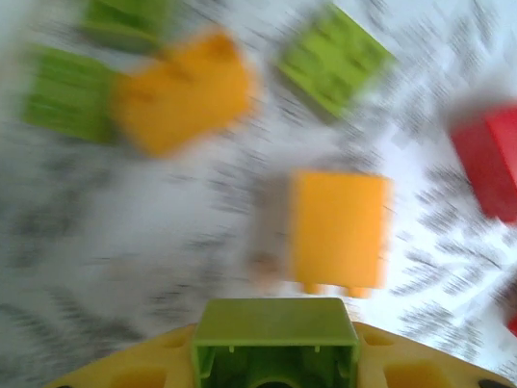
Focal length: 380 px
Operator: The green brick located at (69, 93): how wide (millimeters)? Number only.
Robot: 29
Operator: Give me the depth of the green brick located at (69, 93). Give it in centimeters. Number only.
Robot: 14.5
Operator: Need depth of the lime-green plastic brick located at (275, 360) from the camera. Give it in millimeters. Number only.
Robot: 80
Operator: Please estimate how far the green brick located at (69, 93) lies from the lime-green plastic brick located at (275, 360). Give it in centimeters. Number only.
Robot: 12.8
